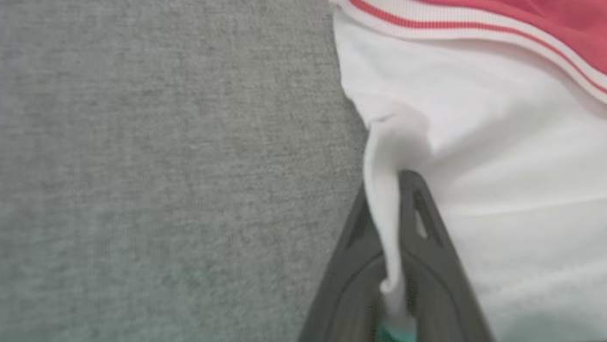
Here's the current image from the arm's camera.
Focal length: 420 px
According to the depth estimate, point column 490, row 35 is 0.123 m from the camera.
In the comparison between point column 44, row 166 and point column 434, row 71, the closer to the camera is point column 44, row 166.
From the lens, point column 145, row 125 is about 0.103 m away.
